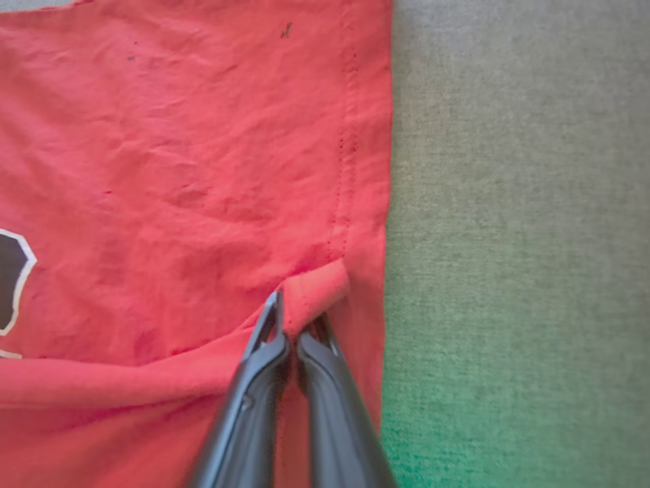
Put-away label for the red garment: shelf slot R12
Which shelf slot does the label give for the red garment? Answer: The red garment should go in shelf slot R12.
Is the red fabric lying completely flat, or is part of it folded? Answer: Partly folded and wrinkled
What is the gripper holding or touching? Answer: The gripper is pinching a fold of red fabric.
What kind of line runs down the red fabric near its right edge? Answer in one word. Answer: Stitching
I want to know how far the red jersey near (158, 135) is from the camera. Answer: About 13.5 cm from the camera.
